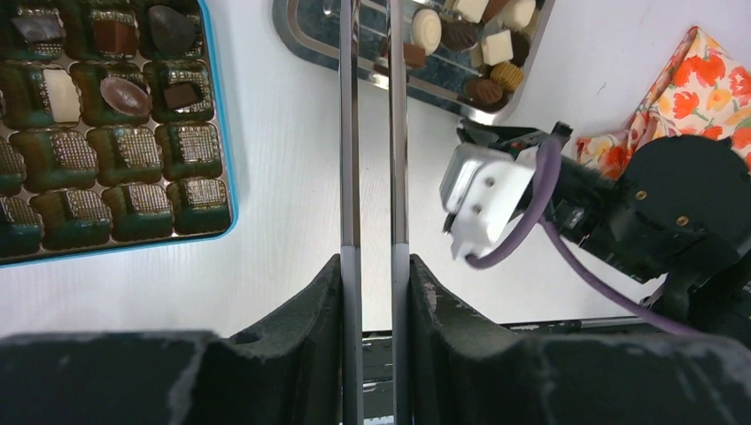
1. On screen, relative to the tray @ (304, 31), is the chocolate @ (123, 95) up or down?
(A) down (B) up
A
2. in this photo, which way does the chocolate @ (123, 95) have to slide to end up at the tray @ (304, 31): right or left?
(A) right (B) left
A
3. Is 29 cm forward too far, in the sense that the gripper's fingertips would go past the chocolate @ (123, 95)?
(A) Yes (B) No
A
